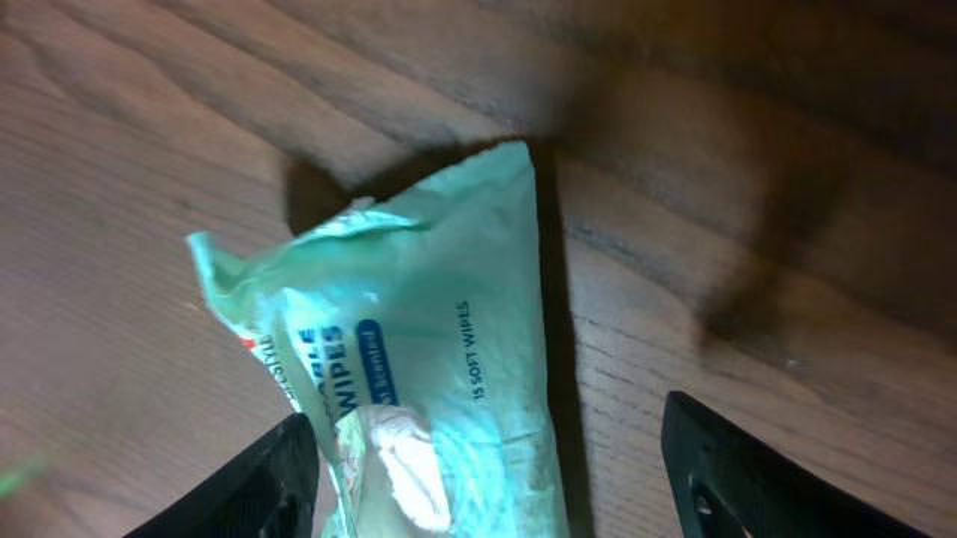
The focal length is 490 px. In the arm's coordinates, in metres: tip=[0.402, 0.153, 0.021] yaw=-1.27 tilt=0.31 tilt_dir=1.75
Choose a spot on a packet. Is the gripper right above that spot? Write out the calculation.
Packet: pixel (383, 311)
Where the gripper would land: (485, 417)
Error right in the picture ≈ -0.019 m
Error up in the picture ≈ 0.025 m
Picture right, in the arm's axes = (cos(yaw), sin(yaw)) = (cos(-1.27), sin(-1.27)) = (0.296, -0.955)
Picture up, in the arm's axes = (-sin(yaw), cos(yaw)) = (0.955, 0.296)
Move = error right × picture right + error up × picture up = -0.019 × (0.296, -0.955) + 0.025 × (0.955, 0.296) = (0.018, 0.026) m
Target = tip + move = (0.402, 0.153) + (0.018, 0.026) = (0.420, 0.179) m
Distance to move = √(0.018² + 0.026²) = 0.032 m
Lined up (within 0.02 m)? 0.032 ≥ 0.02, so no
